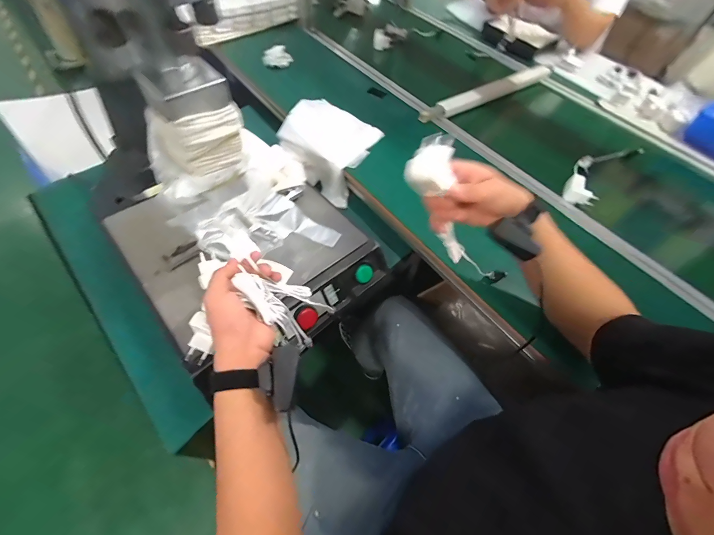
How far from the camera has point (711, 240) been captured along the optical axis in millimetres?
949

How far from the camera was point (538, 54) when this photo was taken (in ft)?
3.404

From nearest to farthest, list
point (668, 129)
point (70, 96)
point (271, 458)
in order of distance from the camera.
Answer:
point (271, 458)
point (70, 96)
point (668, 129)

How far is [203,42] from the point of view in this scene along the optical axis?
38.19 inches

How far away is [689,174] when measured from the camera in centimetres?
81.9

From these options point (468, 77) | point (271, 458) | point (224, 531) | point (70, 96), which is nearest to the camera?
point (224, 531)

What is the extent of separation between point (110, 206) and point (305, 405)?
75.8cm

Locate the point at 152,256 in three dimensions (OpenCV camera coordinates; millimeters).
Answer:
(-352, -19, 550)

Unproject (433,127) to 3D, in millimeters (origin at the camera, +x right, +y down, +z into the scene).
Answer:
(200, -363, 829)

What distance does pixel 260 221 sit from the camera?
57.8cm

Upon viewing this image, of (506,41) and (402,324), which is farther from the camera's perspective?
(506,41)

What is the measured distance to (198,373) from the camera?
0.459m

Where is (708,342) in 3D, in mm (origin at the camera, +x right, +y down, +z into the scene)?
(320, 68, 290)

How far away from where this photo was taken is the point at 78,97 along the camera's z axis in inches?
27.42

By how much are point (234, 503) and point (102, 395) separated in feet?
3.274

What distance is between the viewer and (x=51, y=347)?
3.330 feet

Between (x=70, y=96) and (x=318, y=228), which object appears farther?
(x=70, y=96)

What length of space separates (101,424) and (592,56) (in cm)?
193.0

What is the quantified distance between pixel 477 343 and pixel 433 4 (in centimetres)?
128.8

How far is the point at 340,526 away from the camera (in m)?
0.484

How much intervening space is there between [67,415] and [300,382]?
69.1 centimetres

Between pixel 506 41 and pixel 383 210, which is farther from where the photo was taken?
pixel 506 41

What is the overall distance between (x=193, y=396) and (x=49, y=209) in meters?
0.544
